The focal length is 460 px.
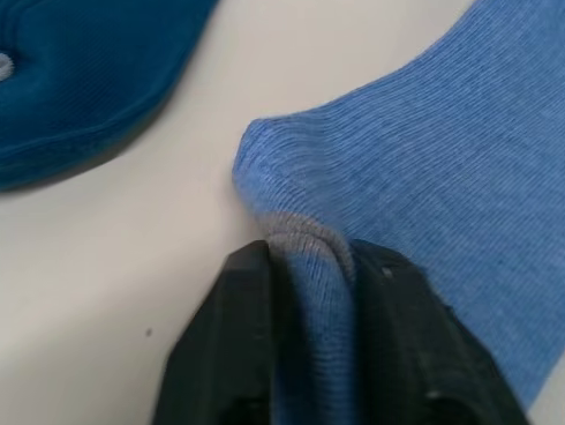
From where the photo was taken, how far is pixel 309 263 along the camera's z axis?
8.0 cm

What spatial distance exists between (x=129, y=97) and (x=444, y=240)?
0.089 metres

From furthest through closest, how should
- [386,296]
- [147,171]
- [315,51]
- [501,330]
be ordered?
[315,51], [147,171], [501,330], [386,296]

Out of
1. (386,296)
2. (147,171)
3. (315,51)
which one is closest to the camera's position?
(386,296)

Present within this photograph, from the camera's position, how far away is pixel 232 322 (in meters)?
0.064

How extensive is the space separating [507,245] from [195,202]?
0.074m

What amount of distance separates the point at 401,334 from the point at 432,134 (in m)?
0.067

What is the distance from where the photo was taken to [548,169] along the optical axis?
4.59 inches

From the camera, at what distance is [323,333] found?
7.4cm

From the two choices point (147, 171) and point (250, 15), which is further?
point (250, 15)

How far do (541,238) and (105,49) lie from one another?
125mm

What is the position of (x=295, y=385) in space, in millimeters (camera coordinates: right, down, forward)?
(2, 29, 76)

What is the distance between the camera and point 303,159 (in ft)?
0.334

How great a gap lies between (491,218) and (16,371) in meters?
0.108

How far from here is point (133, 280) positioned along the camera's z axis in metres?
0.100

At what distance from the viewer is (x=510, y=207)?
0.360ft

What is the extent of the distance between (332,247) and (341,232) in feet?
0.035

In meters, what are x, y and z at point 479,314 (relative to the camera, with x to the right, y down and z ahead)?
(0.041, 0.021, 0.096)

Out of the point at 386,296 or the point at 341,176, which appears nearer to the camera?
the point at 386,296

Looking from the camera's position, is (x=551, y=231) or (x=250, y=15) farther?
(x=250, y=15)

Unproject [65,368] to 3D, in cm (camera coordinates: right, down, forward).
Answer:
(-4.3, 3.1, 8.9)

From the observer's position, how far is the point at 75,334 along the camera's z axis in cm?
9.3

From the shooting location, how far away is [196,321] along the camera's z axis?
67 mm
